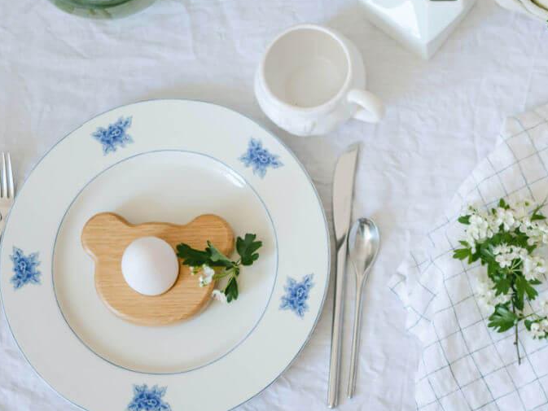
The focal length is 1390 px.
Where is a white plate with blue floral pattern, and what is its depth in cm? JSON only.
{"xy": [173, 190], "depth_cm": 114.1}
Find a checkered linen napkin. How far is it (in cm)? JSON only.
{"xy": [453, 316], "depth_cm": 110.4}
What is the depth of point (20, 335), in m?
1.100
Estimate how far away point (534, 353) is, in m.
1.102
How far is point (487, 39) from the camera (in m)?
1.185
